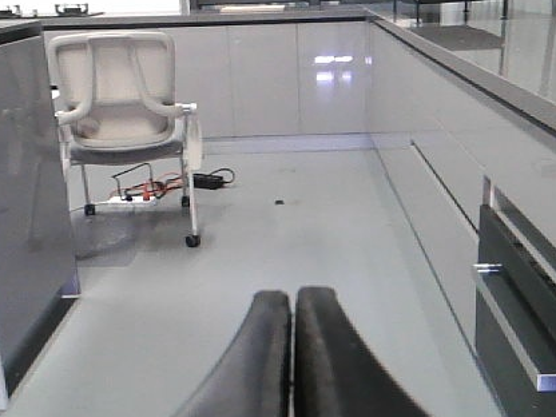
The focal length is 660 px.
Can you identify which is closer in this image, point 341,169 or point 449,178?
point 449,178

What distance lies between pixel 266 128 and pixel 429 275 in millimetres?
1889

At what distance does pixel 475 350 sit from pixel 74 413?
1011 mm

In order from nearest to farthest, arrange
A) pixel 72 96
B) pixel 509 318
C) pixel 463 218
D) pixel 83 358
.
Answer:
pixel 509 318 → pixel 463 218 → pixel 83 358 → pixel 72 96

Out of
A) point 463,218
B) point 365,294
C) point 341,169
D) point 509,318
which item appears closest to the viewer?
point 509,318

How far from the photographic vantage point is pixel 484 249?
1529 millimetres

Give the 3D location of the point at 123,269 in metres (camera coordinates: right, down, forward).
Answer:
(-0.573, 0.225, 2.482)

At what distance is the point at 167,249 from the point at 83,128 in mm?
565

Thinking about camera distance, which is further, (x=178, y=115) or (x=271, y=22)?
(x=271, y=22)

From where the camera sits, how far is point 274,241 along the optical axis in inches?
104.49

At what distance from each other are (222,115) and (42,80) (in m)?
1.95

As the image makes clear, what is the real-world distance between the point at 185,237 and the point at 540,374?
1.86m

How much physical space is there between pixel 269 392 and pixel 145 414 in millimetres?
1677

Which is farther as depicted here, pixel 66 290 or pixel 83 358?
pixel 66 290

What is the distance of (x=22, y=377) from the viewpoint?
6.022ft

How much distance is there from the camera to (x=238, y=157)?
12.765 ft

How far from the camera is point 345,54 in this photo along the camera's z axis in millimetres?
3765

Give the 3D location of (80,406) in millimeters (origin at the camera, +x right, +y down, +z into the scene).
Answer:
(-495, 498, 1707)

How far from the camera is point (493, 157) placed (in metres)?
1.36

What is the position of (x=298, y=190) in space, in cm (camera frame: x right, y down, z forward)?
(10.3, -8.9, 326.0)

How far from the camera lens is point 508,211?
1.32 meters

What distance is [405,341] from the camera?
1.92 m

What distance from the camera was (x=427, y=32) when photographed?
217.3 centimetres
